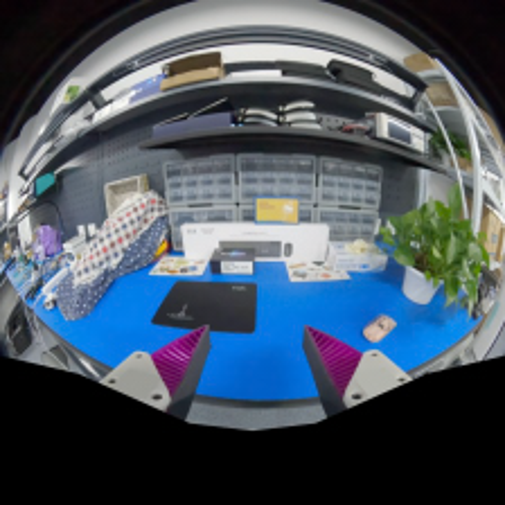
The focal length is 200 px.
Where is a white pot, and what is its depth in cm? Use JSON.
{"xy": [415, 287], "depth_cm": 43.0}
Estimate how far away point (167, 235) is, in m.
0.782
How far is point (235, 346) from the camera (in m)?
0.376
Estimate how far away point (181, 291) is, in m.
0.553
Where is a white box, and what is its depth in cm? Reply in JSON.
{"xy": [271, 242], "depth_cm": 69.6}
